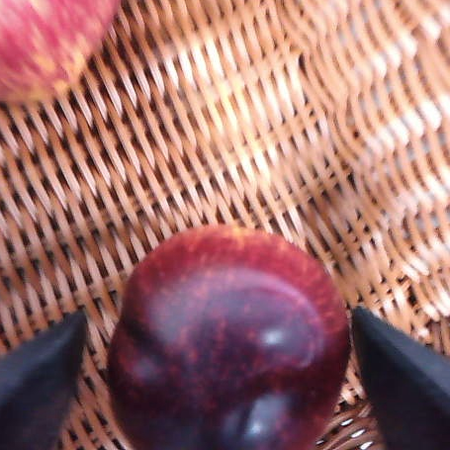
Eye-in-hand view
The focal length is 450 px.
1. Should the TCP slide left or right to align with the apple?
left
2. Where does the plum sit laterally compared with the fingertips?
right by 0.1 cm
3. Please report the distance between the lens and the plum.
about 9.0 cm
